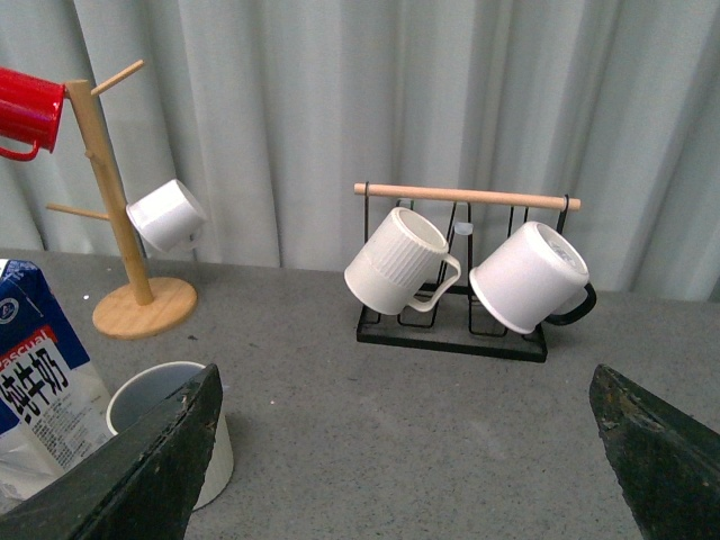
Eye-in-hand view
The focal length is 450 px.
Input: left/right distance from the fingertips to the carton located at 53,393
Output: About 22.2 centimeters to the left, I think.
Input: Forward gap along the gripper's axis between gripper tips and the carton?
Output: Looks like 14.9 centimeters.
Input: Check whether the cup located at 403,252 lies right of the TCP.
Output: yes
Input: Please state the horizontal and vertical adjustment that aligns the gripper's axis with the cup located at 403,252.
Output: It's 3.5 centimeters to the right and 14.2 centimeters down in the gripper's frame.
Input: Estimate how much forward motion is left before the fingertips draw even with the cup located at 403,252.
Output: 33.8 centimeters more.
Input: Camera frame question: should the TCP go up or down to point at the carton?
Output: Looks like down.
